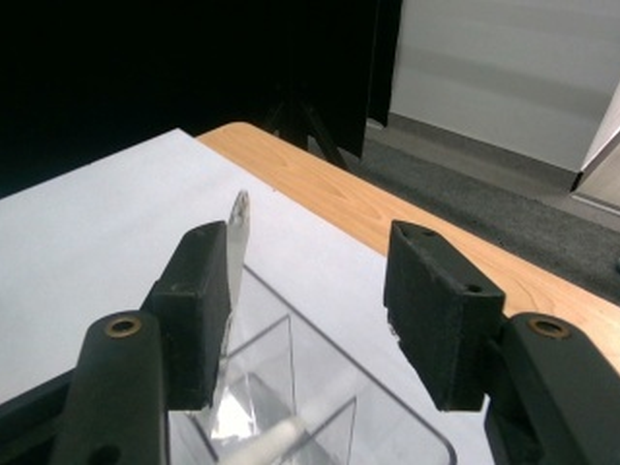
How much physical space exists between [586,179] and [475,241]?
1463mm

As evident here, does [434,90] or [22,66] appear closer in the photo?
[22,66]

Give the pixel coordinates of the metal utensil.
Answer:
[237,233]

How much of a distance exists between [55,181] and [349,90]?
0.969 m

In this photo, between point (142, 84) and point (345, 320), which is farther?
point (142, 84)

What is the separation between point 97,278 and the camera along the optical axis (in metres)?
0.336

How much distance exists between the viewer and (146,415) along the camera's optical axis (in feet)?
0.162

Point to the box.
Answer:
[316,407]

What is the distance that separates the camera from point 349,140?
1.362m

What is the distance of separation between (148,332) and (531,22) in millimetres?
1629

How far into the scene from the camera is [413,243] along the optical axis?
93 mm

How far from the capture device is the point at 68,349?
0.932 ft

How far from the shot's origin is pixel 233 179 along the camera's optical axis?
44.7cm

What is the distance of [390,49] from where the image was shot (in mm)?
1741

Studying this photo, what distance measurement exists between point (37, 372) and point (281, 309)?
0.664 ft

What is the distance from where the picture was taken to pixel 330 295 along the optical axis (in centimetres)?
32.4

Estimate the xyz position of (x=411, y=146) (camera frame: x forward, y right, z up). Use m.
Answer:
(1.792, 0.417, 0.358)

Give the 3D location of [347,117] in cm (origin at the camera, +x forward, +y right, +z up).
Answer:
(130.8, 11.3, 35.4)

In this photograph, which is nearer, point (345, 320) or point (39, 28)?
point (345, 320)
